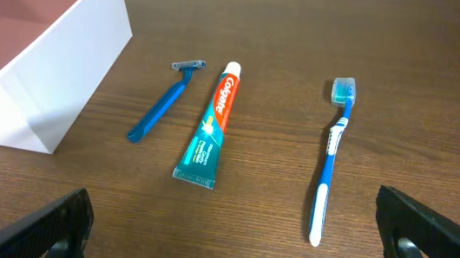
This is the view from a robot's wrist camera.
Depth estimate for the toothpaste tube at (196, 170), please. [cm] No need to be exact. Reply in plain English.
The distance between the lens and the toothpaste tube is 24 cm.
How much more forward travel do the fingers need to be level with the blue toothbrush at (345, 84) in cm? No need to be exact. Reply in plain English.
The fingertips would come level with the blue toothbrush at (345, 84) after a forward move of 22 cm.
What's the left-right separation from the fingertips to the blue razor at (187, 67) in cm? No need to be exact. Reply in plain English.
The left/right gap between the gripper fingers and the blue razor at (187, 67) measures 5 cm to the left.
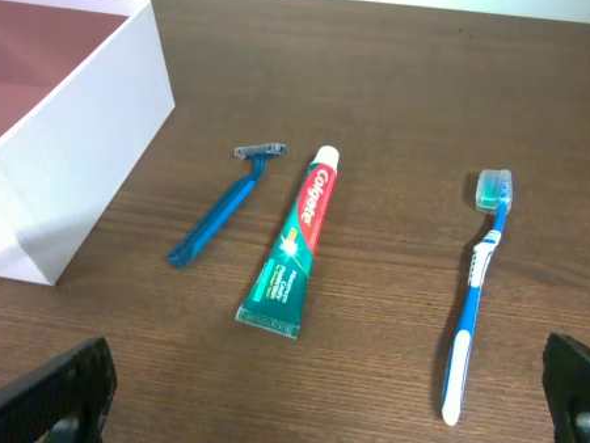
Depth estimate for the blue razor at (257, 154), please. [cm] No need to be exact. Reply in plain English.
The distance between the lens and the blue razor at (257, 154) is 33 cm.
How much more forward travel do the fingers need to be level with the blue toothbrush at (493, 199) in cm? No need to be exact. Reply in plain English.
The fingertips would come level with the blue toothbrush at (493, 199) after a forward move of 20 cm.
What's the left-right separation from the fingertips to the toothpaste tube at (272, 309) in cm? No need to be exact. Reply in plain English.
The left/right gap between the gripper fingers and the toothpaste tube measures 3 cm to the left.
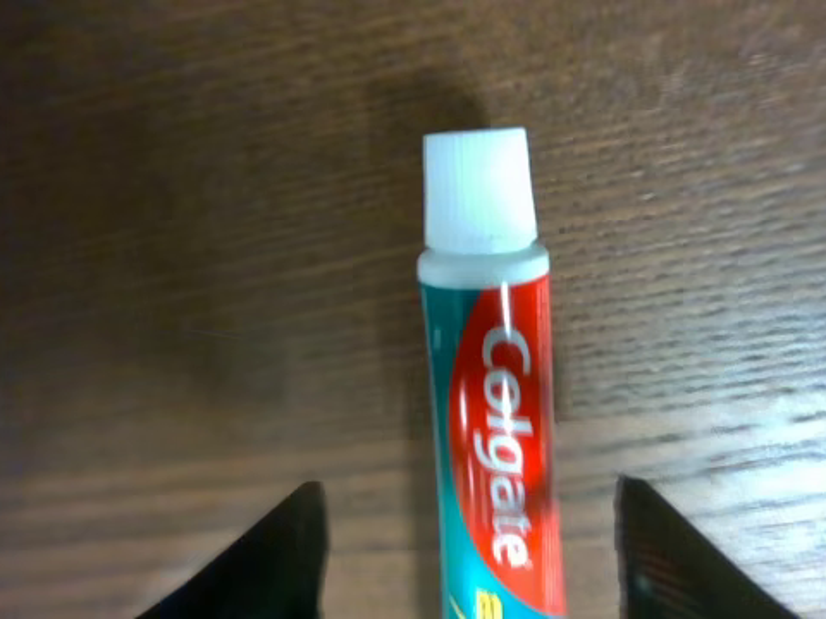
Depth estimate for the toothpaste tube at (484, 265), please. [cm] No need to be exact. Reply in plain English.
The distance between the lens and the toothpaste tube is 9 cm.
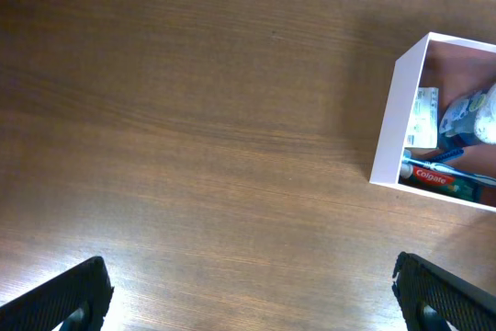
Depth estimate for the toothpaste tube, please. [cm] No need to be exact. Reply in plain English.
The distance between the lens and the toothpaste tube is 43 cm.
